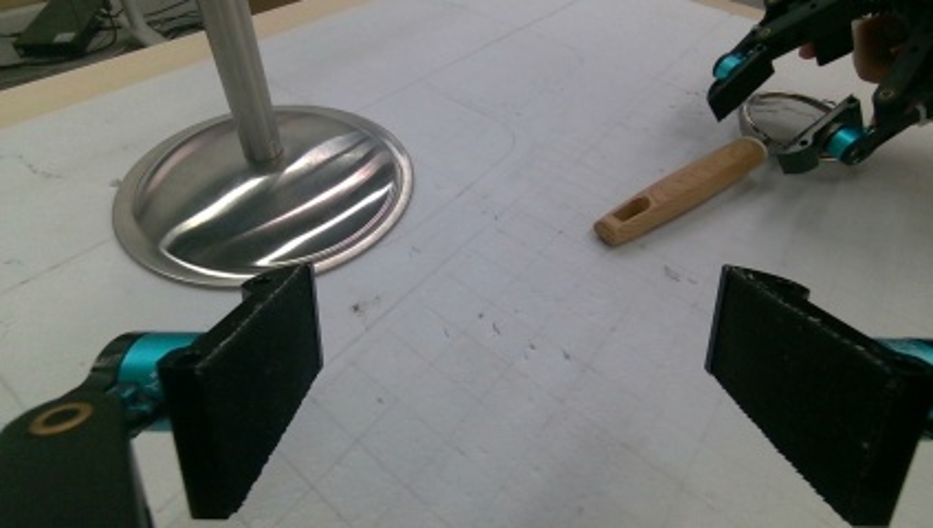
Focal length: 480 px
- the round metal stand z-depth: 23.0 centimeters
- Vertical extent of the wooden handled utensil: 2.0 centimeters
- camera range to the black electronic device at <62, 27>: 160.5 centimeters
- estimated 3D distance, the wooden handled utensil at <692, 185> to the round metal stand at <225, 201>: 23.5 centimeters
